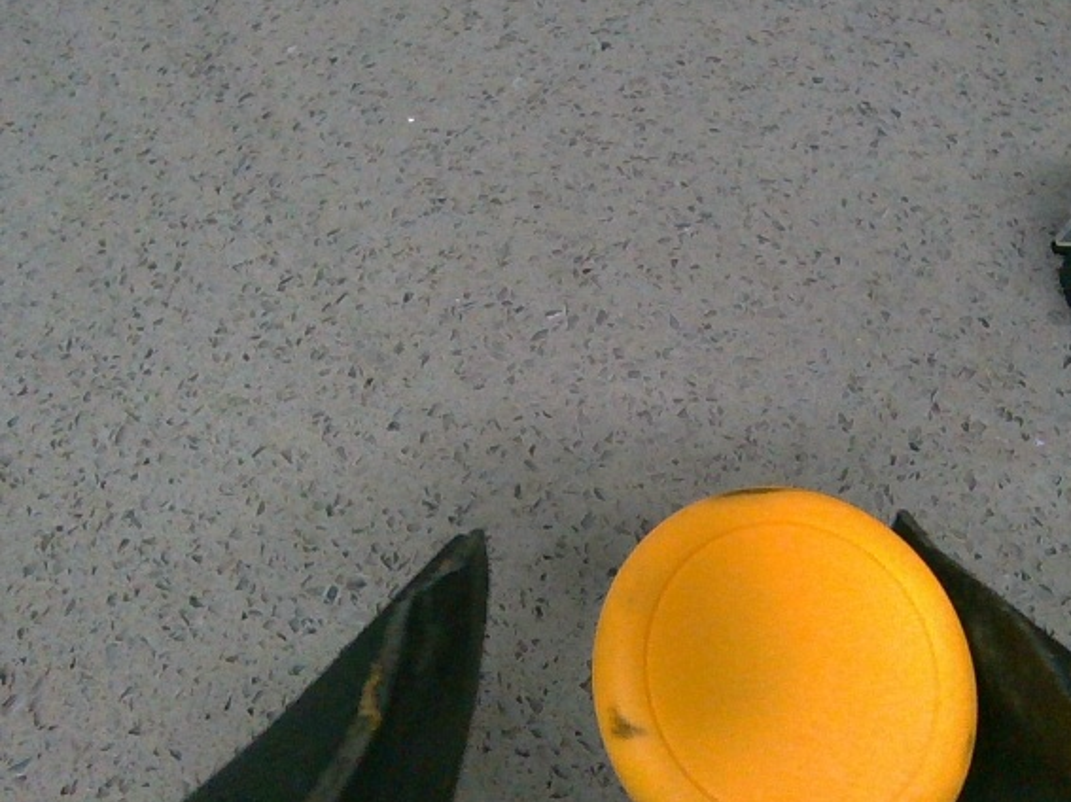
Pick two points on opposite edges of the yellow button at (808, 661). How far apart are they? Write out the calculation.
True span ≈ 3.8 cm
Opposite edges: (595, 661), (969, 661)
Span in the image = 969 - 595 = 374 px
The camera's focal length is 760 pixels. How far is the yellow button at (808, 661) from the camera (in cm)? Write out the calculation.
Depth = focal length * true span / span in the image = 760 * 3.8 / 374 = 7.7 cm
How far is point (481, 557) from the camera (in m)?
0.09
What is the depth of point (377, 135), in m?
0.21
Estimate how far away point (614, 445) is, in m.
0.17
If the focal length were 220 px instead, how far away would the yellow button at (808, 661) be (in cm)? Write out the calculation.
Depth = focal length * true span / span in the image = 220 * 3.8 / 374 = 2.2 cm
